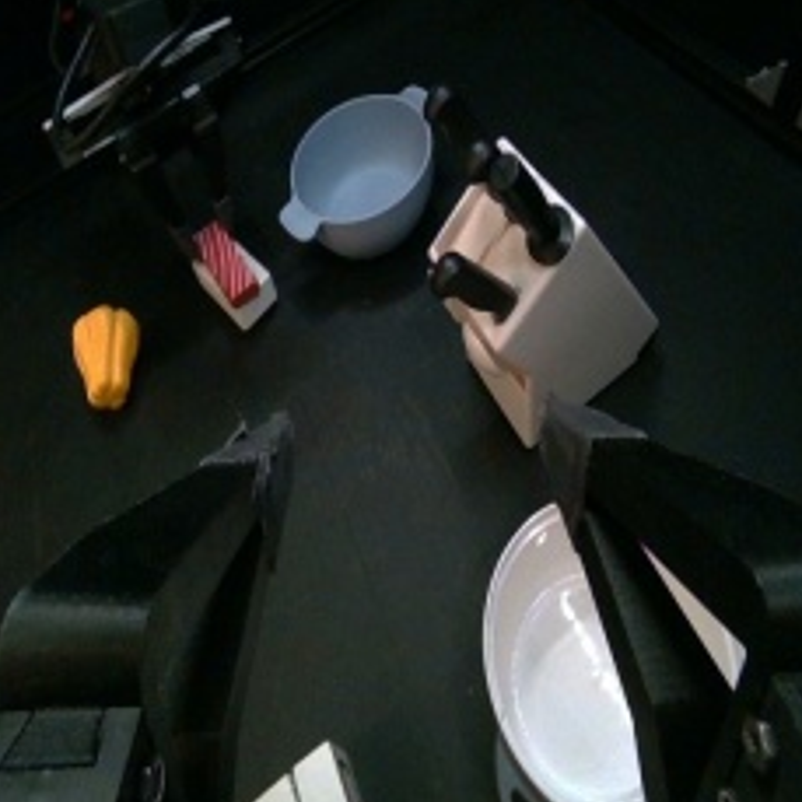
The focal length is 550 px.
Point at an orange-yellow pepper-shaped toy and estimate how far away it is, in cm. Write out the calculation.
Pixel: (106, 341)
Opposite edges: (75, 357), (134, 357)
Size in pixels = 134 - 75 = 59 px
Physical size ≈ 4.5 cm
Distance = focal length · physical size / size in pixels = 550 · 4.5 / 59 = 41.9 cm
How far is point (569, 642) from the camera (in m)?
0.292
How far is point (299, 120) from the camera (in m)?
0.572
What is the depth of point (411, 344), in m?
0.414
